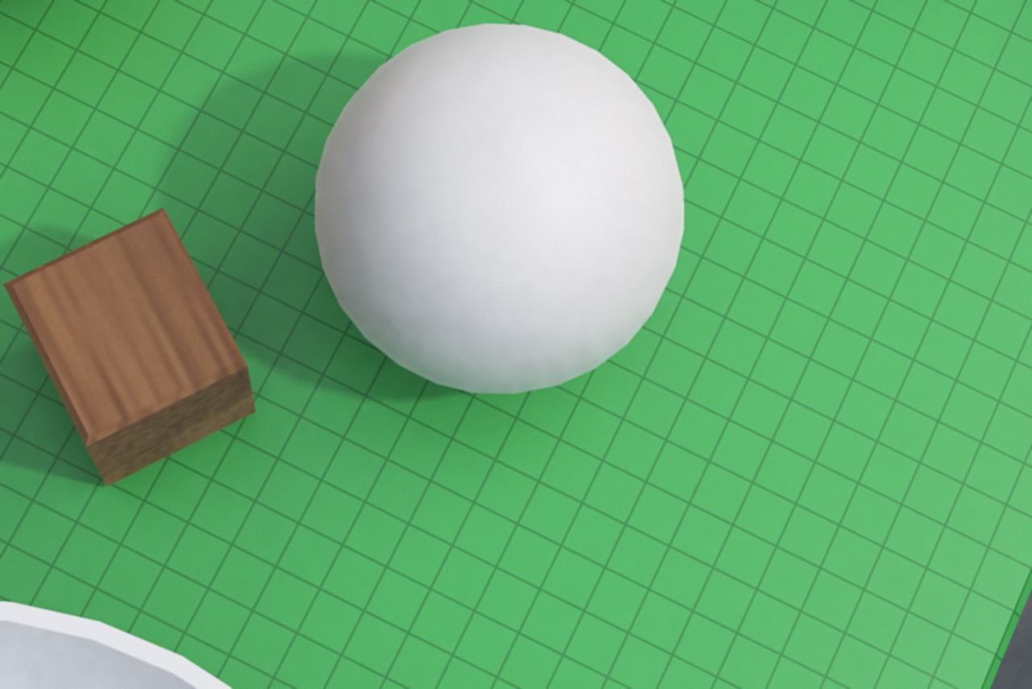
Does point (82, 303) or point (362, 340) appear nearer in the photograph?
point (82, 303)

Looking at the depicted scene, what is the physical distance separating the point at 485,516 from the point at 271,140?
0.282 feet

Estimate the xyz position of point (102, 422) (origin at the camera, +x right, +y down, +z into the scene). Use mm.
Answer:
(-71, 13, 368)

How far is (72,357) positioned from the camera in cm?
37.0

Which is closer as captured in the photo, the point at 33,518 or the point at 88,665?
the point at 88,665

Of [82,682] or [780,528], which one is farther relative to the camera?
[780,528]

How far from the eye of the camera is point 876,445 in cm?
41.5

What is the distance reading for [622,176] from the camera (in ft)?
1.19

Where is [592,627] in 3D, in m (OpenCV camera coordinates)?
(0.014, 0.053, 0.402)

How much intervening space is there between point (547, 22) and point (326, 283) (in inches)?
2.80

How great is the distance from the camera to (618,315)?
37.0 cm

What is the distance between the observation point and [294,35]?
42.9cm

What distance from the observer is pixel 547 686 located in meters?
0.40

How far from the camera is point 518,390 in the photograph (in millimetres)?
380

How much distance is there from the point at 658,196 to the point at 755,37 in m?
0.08

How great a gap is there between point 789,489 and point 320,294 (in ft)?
0.32

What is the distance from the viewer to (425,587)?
0.40 meters

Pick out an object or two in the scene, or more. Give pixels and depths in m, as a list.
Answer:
- block (134,345): 0.372 m
